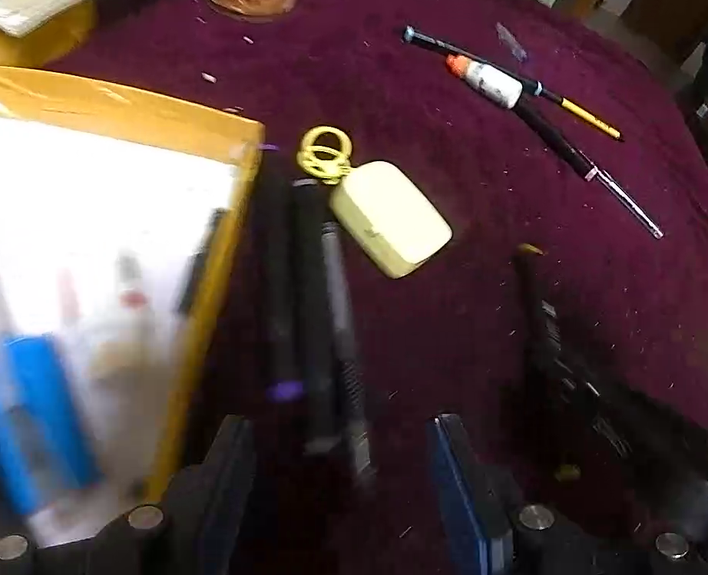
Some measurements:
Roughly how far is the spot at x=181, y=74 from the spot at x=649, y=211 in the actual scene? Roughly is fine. about 43 centimeters
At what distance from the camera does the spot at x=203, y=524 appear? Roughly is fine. about 7 centimeters
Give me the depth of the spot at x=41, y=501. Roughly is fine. about 13 centimeters
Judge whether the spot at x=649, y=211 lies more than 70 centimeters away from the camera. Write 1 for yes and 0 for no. 0
